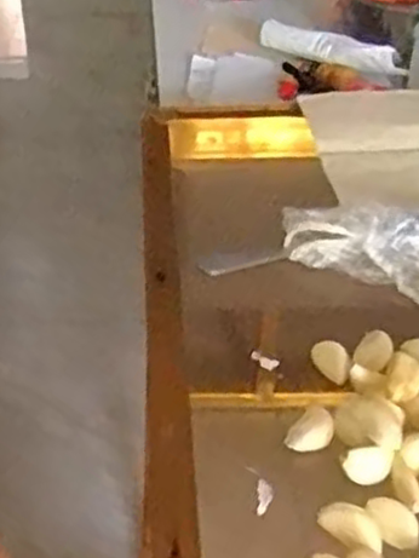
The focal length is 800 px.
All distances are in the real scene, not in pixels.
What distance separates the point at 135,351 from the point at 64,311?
0.118m

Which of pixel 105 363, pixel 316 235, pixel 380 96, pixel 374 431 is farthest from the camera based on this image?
pixel 105 363

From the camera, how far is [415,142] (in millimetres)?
636

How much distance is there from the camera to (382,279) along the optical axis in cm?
51.8

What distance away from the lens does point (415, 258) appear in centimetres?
52.1

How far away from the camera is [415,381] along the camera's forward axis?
1.377 feet

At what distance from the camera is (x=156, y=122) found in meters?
0.668

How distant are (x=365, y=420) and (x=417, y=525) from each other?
0.051m

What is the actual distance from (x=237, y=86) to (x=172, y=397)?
0.485 metres

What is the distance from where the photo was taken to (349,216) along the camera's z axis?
51.4 cm

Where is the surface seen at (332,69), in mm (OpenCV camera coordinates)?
(125, -213, 809)

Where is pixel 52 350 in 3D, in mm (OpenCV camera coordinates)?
(-198, 88, 1019)

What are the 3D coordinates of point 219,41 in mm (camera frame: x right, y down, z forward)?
(13, -280, 926)

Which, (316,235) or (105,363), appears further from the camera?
(105,363)

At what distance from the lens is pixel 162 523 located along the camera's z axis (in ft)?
1.273

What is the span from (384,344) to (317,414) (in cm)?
6.5

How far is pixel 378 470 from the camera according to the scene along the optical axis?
1.316ft

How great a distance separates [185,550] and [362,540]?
0.251 ft

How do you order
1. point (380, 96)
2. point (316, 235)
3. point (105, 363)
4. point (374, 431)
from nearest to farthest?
point (374, 431) < point (316, 235) < point (380, 96) < point (105, 363)

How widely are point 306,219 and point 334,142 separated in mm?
132

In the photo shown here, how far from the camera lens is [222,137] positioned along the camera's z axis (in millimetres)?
687

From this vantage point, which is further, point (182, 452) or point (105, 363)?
point (105, 363)

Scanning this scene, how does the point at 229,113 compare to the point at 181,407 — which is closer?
the point at 181,407
